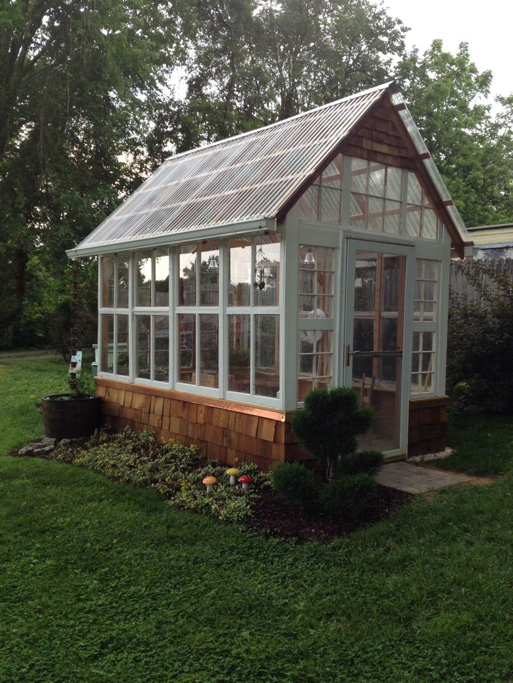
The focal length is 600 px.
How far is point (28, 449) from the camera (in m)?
7.533
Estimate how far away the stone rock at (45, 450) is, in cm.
743.4
